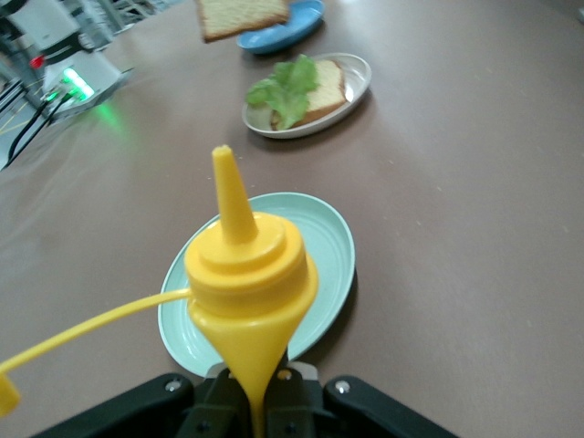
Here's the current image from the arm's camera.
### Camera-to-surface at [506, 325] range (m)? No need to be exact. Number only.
0.25

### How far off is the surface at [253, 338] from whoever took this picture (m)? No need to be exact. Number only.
0.11

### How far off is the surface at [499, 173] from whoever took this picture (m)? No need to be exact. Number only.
0.33

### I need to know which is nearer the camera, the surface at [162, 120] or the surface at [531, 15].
surface at [531, 15]

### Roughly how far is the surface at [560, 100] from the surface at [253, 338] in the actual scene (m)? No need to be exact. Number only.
0.43

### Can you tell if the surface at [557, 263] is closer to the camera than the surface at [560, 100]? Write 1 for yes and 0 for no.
1

